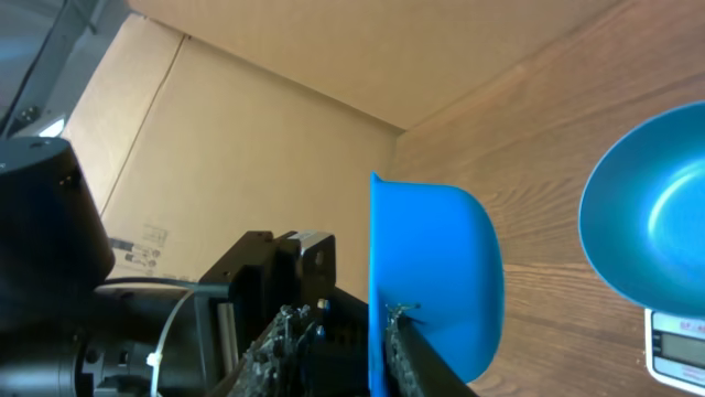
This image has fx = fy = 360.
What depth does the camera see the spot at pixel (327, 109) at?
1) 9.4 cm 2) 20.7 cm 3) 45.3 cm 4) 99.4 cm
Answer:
4
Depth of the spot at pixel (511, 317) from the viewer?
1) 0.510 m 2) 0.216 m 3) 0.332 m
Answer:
1
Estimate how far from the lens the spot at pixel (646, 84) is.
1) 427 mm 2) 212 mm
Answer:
1
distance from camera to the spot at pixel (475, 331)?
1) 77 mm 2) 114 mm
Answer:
2
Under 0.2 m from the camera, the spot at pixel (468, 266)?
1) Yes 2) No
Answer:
1
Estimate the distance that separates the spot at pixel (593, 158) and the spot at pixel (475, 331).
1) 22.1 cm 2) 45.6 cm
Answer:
2
